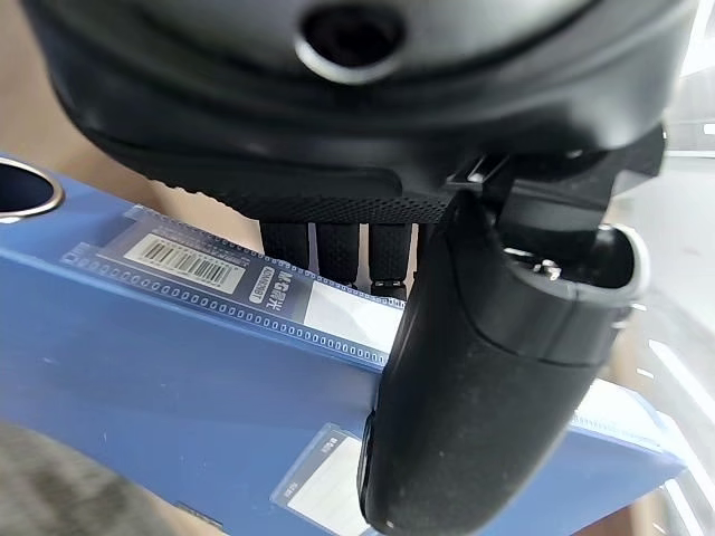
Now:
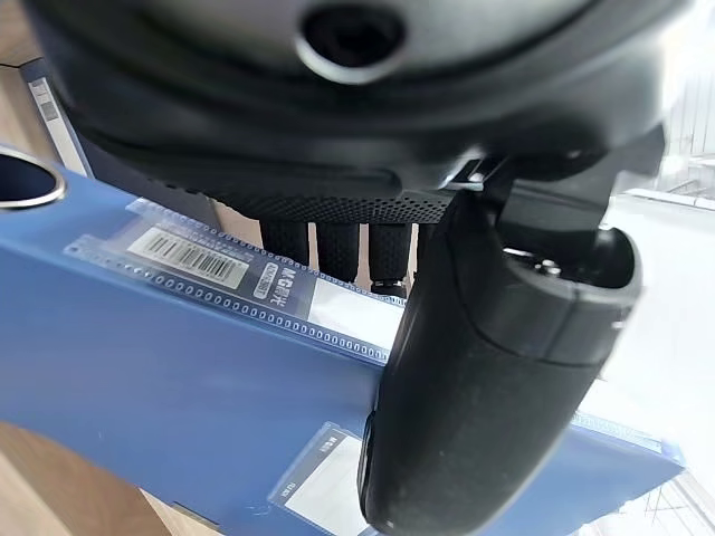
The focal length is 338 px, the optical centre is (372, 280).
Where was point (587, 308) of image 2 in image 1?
on the gripper
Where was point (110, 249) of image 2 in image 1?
moved
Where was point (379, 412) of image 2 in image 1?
on the gripper
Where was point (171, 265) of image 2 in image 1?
moved
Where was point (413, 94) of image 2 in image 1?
on the gripper
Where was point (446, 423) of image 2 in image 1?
on the gripper
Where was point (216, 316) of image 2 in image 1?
moved
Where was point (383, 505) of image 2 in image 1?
on the gripper
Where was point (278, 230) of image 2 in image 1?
on the gripper
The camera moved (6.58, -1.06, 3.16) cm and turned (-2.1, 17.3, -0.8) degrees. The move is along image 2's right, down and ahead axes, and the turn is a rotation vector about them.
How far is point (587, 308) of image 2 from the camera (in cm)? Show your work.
In image 1: it moves with the camera, so can't triangulate
Depth ≈ 4.9 cm
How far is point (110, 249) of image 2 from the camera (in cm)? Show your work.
In image 1: it moved, so can't triangulate
Depth ≈ 9.2 cm
